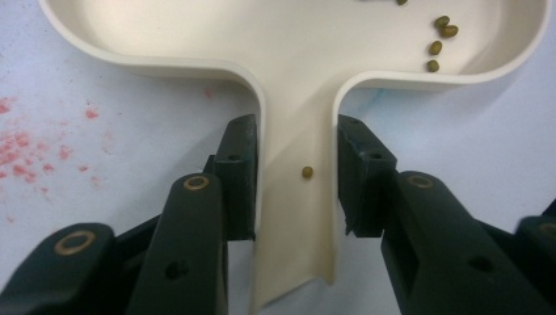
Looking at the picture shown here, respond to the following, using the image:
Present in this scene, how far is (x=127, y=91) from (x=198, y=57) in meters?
0.032

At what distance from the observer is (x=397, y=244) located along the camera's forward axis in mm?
63

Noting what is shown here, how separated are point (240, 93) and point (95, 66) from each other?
0.195 ft

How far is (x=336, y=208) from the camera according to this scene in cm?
9.6

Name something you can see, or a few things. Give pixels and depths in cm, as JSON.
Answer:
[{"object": "dustpan handle", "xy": [298, 197], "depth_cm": 9.9}]

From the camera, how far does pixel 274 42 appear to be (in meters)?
0.105

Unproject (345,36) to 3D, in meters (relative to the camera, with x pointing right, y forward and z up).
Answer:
(0.025, 0.105, 0.045)

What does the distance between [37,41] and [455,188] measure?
177 millimetres

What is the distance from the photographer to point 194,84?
4.39 inches

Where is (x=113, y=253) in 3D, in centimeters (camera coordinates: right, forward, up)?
(-2.8, 4.8, -1.6)

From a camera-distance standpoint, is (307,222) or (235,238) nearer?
(235,238)

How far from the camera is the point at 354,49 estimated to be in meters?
0.105

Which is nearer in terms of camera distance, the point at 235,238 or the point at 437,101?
the point at 235,238

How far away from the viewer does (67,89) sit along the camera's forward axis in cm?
11.0

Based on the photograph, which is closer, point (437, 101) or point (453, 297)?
point (453, 297)

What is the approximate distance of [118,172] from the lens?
0.110m

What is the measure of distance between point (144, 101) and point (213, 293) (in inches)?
3.69

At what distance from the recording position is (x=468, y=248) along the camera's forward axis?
0.048m
